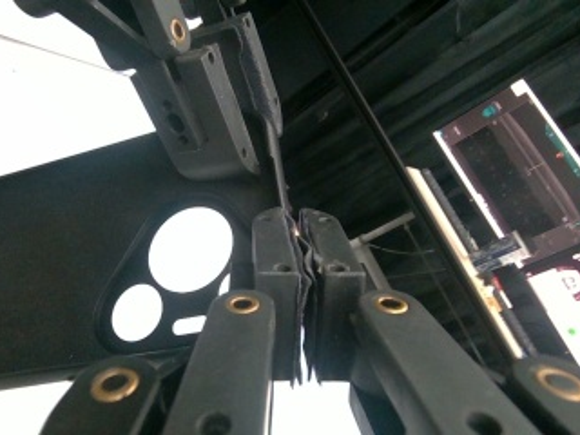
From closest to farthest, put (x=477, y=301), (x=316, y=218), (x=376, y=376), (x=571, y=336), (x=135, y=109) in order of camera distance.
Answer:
(x=376, y=376)
(x=316, y=218)
(x=135, y=109)
(x=477, y=301)
(x=571, y=336)

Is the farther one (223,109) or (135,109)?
(135,109)

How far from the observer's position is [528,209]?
1.500 metres

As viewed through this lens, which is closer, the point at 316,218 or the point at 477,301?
the point at 316,218

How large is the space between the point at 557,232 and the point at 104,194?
1.678 m

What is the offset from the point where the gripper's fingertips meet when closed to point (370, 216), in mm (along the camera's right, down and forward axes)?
(426, -11, 2040)

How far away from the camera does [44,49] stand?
0.296 meters

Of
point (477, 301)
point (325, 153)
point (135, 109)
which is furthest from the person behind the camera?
point (325, 153)

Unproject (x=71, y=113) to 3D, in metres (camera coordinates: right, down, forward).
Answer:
(-0.168, -0.080, 0.289)

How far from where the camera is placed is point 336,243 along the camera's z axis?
0.292 feet

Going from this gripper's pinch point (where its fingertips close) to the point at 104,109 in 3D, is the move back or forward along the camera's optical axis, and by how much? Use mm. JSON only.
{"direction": "forward", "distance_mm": 210}

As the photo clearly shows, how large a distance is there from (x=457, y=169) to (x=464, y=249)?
347mm

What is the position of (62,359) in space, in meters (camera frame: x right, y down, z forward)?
(-0.058, 0.037, 0.096)

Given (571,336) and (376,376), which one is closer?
(376,376)

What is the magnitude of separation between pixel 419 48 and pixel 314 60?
0.681 metres

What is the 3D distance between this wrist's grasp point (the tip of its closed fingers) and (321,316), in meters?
0.037

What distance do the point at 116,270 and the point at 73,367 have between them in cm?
2.7

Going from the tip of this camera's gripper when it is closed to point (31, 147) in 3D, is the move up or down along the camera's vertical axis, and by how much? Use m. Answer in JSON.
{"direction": "up", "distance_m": 0.052}

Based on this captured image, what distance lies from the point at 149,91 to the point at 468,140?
5.476 feet

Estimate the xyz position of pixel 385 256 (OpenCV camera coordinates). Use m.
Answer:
(0.460, 0.191, 1.972)

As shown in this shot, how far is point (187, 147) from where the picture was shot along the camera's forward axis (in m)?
0.093

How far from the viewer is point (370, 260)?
70.44 inches

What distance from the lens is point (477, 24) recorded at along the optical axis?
73.79 inches

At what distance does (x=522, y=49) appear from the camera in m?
1.823

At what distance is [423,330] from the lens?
0.210 feet

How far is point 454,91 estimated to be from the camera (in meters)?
1.937

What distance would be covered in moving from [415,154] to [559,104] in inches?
23.72
